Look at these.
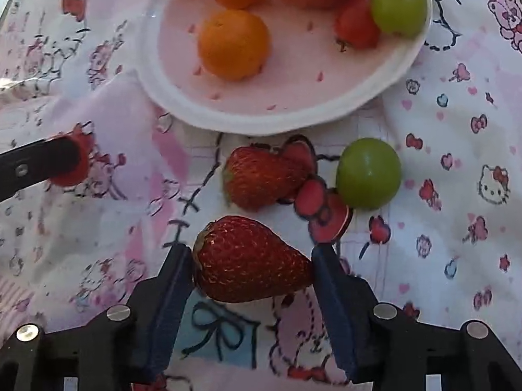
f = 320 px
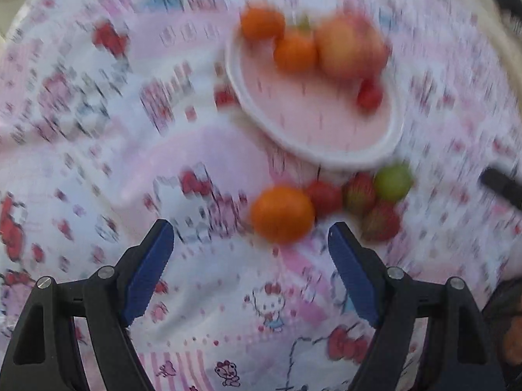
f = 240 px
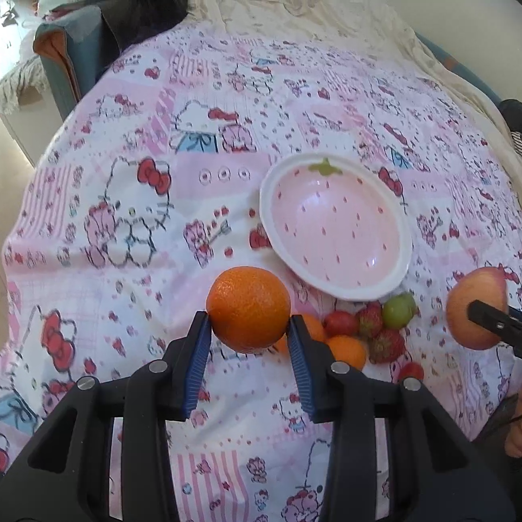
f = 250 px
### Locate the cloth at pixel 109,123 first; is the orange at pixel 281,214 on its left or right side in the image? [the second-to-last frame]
right

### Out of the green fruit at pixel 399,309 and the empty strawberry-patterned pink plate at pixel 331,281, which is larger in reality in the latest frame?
the empty strawberry-patterned pink plate

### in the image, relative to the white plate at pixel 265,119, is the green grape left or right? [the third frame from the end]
right

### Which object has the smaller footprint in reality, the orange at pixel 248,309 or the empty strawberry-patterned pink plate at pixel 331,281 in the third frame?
the orange

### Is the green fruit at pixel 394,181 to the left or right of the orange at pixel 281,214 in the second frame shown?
right

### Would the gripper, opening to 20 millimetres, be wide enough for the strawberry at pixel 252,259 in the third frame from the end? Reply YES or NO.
NO

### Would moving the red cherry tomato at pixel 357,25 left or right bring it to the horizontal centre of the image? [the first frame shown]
left

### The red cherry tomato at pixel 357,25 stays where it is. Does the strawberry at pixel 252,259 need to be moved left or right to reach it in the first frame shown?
right

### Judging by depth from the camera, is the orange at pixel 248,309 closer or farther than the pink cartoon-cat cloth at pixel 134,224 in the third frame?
closer

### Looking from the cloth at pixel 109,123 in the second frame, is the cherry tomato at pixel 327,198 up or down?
down

